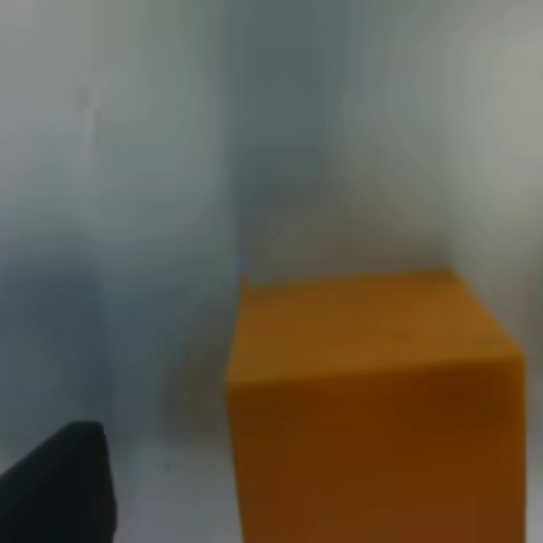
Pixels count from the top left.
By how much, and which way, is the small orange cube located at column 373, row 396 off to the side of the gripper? That's 0.3 cm right.
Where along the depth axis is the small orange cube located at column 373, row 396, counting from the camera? It's 9.3 cm away.
